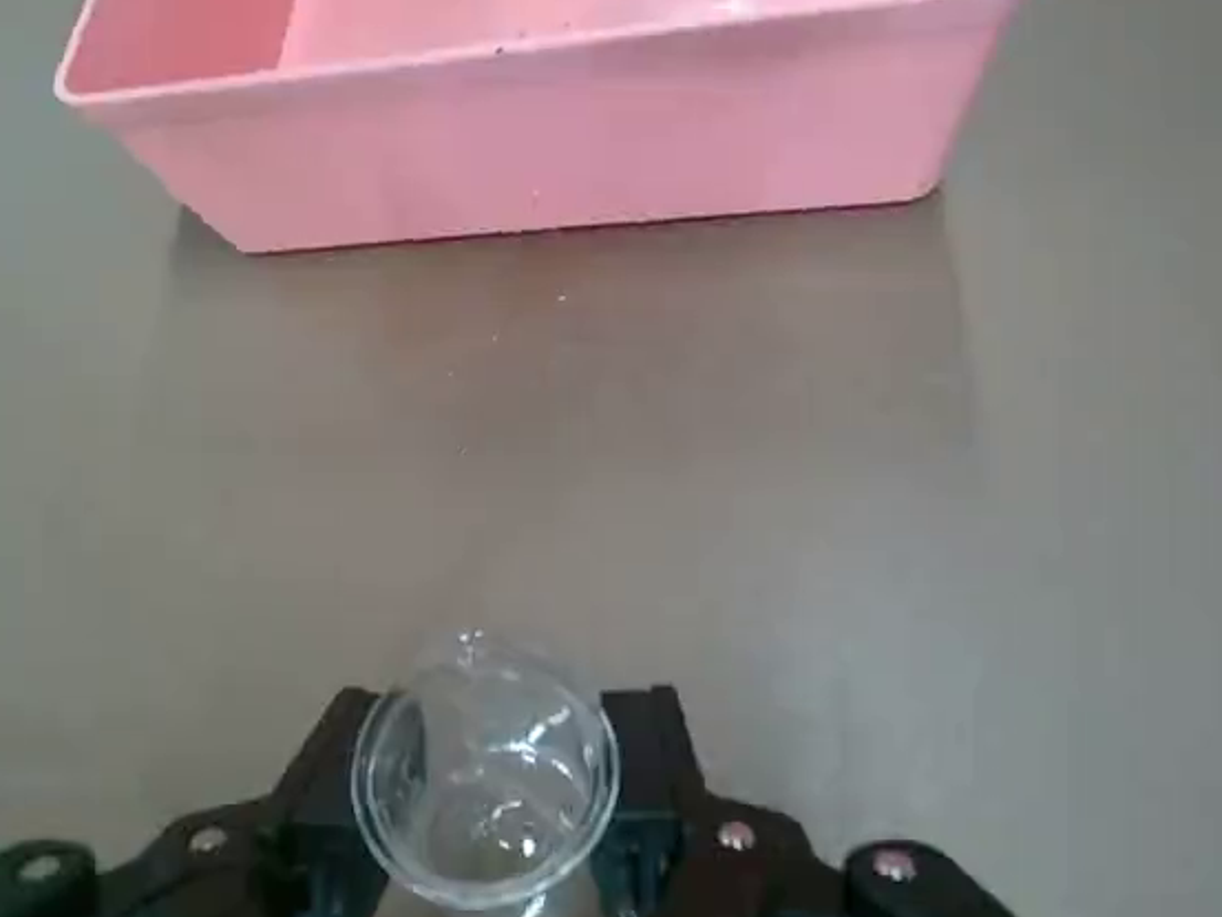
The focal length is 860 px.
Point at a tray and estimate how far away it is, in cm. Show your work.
Pixel: (555, 74)
Opposite edges: (56, 86), (975, 86)
Span in pixels = 975 - 56 = 919 px
True span ≈ 30.9 cm
Distance = focal length * true span / span in pixels = 860 * 30.9 / 919 = 28.9 cm
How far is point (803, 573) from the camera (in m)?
0.281
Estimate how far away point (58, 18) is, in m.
0.487
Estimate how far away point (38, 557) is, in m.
0.344
